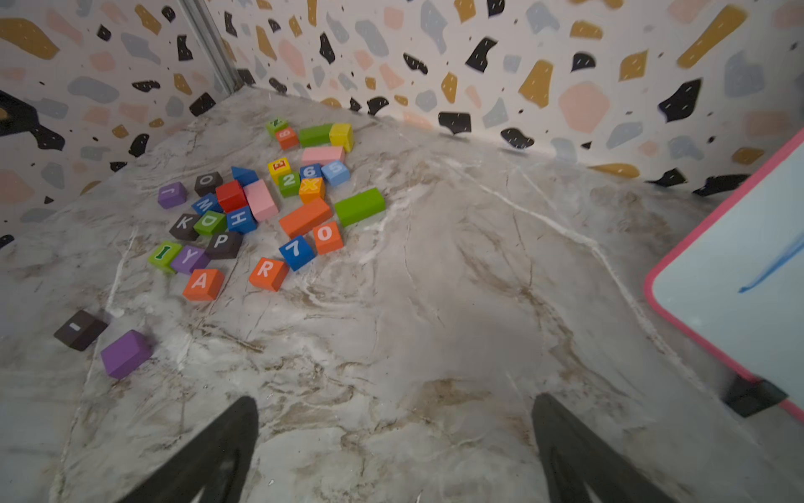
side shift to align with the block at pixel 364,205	left 4.2 centimetres
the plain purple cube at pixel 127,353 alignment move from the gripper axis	left 25.7 centimetres, down 11.3 centimetres
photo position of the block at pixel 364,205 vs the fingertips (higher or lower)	higher
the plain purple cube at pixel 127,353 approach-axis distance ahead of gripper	13.3 centimetres
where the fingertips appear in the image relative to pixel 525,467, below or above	above
